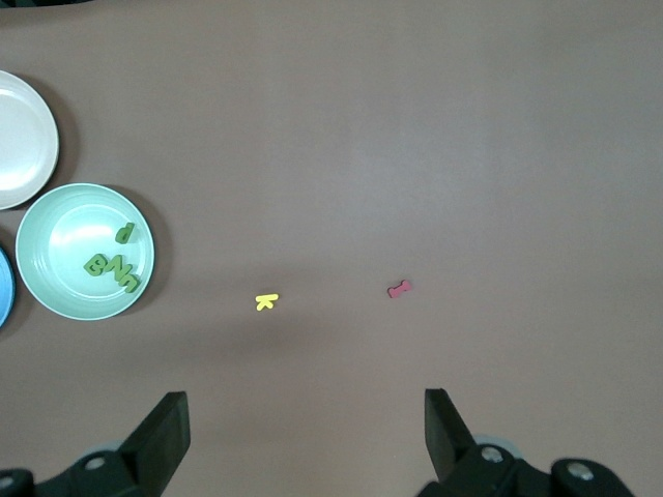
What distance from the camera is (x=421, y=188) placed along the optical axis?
1.956 ft

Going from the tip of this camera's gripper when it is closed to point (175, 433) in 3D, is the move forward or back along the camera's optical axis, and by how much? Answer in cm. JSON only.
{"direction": "back", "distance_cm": 2.7}

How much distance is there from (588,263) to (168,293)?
0.641 m

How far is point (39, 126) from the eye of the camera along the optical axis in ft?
1.890

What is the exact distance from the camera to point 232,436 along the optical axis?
24.48 inches

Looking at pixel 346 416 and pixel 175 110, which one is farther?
pixel 346 416

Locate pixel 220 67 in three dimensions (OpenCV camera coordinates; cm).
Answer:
(-16.5, -26.6, 58.0)

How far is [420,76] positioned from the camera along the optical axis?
584 millimetres

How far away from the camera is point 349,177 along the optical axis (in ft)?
1.947

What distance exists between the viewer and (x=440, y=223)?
60.0 cm

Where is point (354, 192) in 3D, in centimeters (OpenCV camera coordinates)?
(3.1, -8.6, 59.5)

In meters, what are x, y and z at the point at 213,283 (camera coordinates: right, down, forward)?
(-0.180, 0.050, 0.603)

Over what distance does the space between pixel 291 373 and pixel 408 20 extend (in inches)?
21.77

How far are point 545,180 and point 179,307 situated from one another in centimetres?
58.3

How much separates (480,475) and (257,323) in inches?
21.18

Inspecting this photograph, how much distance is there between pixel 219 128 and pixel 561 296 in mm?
576

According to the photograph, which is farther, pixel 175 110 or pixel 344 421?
pixel 344 421

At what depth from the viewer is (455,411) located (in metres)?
0.129

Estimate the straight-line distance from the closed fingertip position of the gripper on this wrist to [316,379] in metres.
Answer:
0.474

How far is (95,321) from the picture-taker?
0.606m

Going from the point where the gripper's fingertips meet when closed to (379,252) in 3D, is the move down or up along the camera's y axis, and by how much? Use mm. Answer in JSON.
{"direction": "up", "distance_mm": 57}

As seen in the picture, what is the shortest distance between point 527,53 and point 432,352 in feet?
1.533

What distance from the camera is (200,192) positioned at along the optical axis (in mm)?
592

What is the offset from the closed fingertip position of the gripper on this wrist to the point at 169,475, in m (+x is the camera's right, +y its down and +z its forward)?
(-0.043, 0.014, -0.034)
